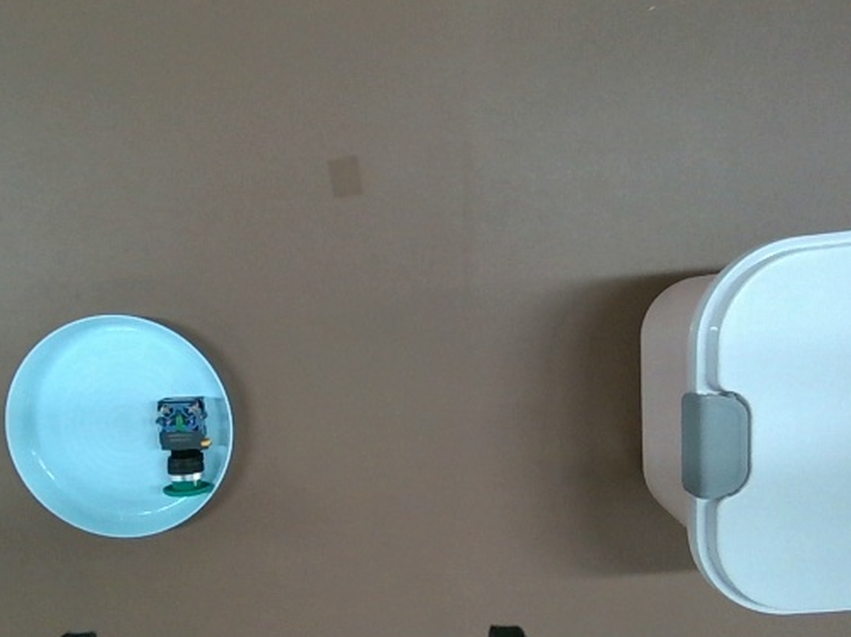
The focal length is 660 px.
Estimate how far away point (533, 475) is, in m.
0.56
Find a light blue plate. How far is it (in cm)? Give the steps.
Position in the image: (87, 453)
Edges: (5, 426), (231, 426)
Size in pixels = 231 - 5 = 226 px
True size: about 18.5 cm
Depth = focal length * true size / size in pixels = 660 * 18.5 / 226 = 54.0 cm
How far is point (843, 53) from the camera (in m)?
0.50
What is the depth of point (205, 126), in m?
0.51
